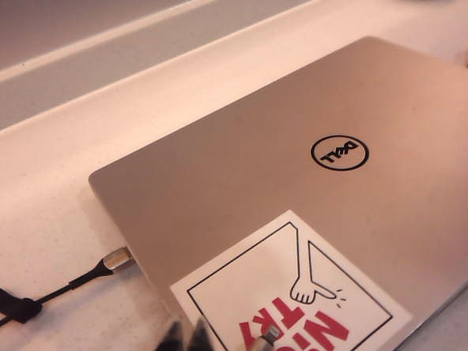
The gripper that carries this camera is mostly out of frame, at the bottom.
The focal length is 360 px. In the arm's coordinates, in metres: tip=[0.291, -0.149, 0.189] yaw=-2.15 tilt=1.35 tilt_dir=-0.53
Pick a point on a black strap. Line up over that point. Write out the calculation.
Black strap: at (8, 304)
Where the gripper would land: below the image
Offset right in the image ≈ -0.149 m
Offset up in the image ≈ 0.077 m
Image right, in the arm's axes = (cos(yaw), sin(yaw)) = (cos(-2.15), sin(-2.15)) = (-0.547, -0.837)
Image up, in the arm's axes = (-sin(yaw), cos(yaw)) = (0.837, -0.547)
Move = offset right · image right + offset up · image up = -0.149 · (-0.547, -0.837) + 0.077 · (0.837, -0.547) = (0.146, 0.083) m
Target = tip + move = (0.291, -0.149) + (0.146, 0.083) = (0.437, -0.066) m
Distance to move = √(0.146² + 0.083²) = 0.168 m
Lined up to begin with (within 0.02 m)? 0.168 ≥ 0.02, so no
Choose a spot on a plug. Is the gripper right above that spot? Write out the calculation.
Plug: at (117, 258)
Where the gripper would land: below the image
Offset right in the image ≈ -0.077 m
Offset up in the image ≈ 0.099 m
Image right, in the arm's axes = (cos(yaw), sin(yaw)) = (cos(-2.15), sin(-2.15)) = (-0.547, -0.837)
Image up, in the arm's axes = (-sin(yaw), cos(yaw)) = (0.837, -0.547)
Move = offset right · image right + offset up · image up = -0.077 · (-0.547, -0.837) + 0.099 · (0.837, -0.547) = (0.125, 0.010) m
Target = tip + move = (0.291, -0.149) + (0.125, 0.010) = (0.416, -0.139) m
Distance to move = √(0.125² + 0.010²) = 0.125 m
Lined up (within 0.02 m)? 0.125 ≥ 0.02, so no
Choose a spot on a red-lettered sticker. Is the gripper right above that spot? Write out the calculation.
Red-lettered sticker: at (294, 316)
Where the gripper would land: below the image
Offset right in the image ≈ 0.031 m
Offset up in the image ≈ 0.050 m
Image right, in the arm's axes = (cos(yaw), sin(yaw)) = (cos(-2.15), sin(-2.15)) = (-0.547, -0.837)
Image up, in the arm's axes = (-sin(yaw), cos(yaw)) = (0.837, -0.547)
Move = offset right · image right + offset up · image up = 0.031 · (-0.547, -0.837) + 0.050 · (0.837, -0.547) = (0.025, -0.053) m
Target = tip + move = (0.291, -0.149) + (0.025, -0.053) = (0.316, -0.202) m
Distance to move = √(0.025² + (-0.053)²) = 0.059 m
Lined up (within 0.02 m)? 0.059 ≥ 0.02, so no
